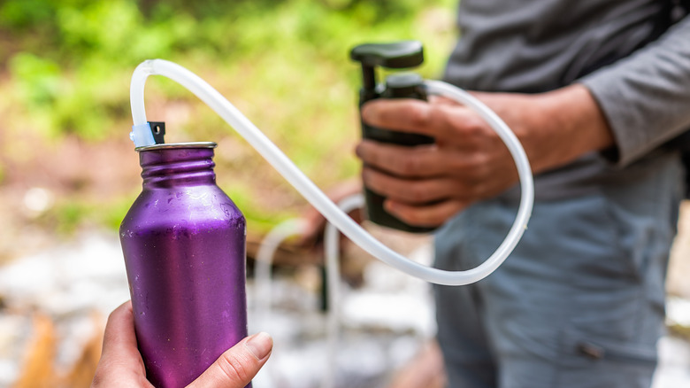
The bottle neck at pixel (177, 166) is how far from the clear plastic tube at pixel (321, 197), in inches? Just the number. 3.6
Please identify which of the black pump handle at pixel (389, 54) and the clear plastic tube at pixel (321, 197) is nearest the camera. clear plastic tube
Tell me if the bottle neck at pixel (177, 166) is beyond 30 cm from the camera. yes
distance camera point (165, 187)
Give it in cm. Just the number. 48.2
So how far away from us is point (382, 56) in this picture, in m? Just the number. 0.668
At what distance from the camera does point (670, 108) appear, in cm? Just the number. 76.3
